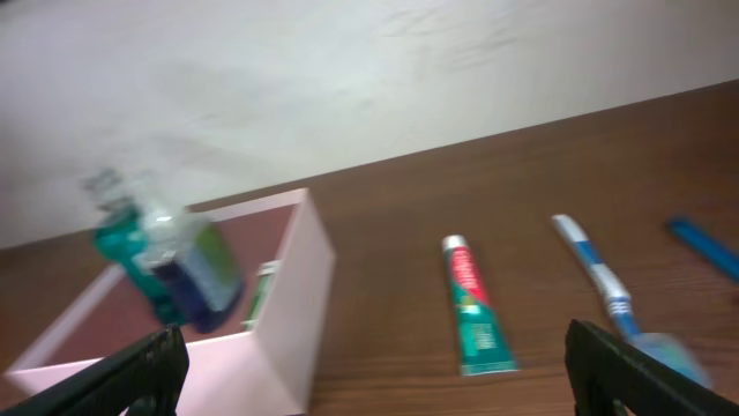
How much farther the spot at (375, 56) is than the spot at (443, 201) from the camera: 8.4 cm.
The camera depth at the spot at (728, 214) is 32.2 cm.
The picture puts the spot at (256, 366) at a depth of 24.4 cm.
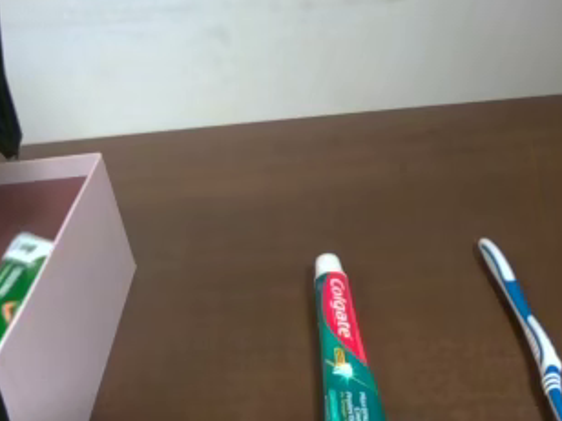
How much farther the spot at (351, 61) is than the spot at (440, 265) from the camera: 20.5 cm.
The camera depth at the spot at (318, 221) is 45.4 cm.
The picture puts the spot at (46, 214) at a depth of 39.9 cm.
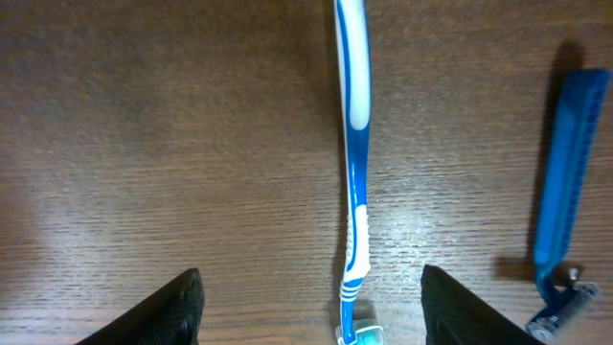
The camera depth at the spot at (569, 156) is 12.0 cm.
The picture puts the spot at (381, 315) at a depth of 16.2 cm.
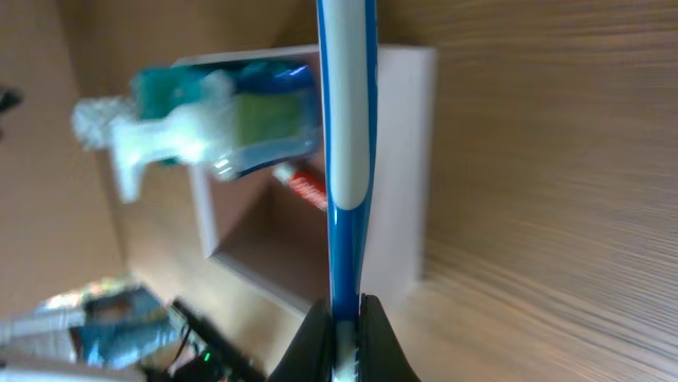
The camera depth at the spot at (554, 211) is 21.3 cm.
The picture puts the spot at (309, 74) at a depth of 30.4 cm.
